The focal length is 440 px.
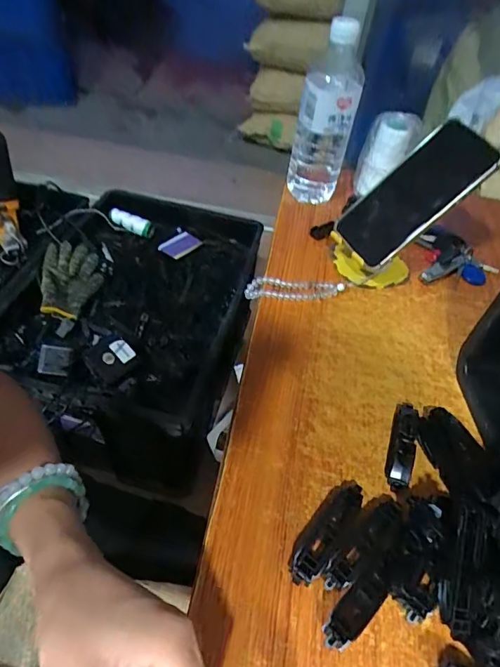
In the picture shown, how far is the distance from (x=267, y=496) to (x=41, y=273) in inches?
29.27

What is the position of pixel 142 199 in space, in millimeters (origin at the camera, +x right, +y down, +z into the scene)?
(-272, -340, 1114)

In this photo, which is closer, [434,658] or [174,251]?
[434,658]

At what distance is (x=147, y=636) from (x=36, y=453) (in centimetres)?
16.7

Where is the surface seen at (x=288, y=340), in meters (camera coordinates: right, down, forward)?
(0.040, 0.008, 0.447)

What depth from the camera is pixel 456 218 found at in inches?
25.03

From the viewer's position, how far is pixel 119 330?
33.98 inches

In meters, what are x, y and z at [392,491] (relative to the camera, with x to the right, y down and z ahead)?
(0.113, 0.126, 0.348)

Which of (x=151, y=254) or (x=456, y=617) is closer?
(x=456, y=617)

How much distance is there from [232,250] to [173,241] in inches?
5.85

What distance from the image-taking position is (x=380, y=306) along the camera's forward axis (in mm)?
495

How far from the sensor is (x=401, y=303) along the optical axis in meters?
0.505

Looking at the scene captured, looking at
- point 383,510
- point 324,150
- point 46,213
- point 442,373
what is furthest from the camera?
point 46,213

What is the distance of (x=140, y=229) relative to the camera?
108.6 cm

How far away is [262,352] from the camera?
43.1cm

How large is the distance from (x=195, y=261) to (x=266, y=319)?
640mm

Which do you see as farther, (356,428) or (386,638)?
(356,428)

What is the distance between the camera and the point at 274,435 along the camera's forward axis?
0.369m

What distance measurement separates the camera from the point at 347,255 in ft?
1.798

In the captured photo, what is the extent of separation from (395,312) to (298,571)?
303mm

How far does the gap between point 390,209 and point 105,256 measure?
712mm

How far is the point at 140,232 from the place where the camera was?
1087mm

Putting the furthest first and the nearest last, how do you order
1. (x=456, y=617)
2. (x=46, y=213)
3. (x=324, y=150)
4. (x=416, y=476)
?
(x=46, y=213) > (x=324, y=150) > (x=416, y=476) > (x=456, y=617)
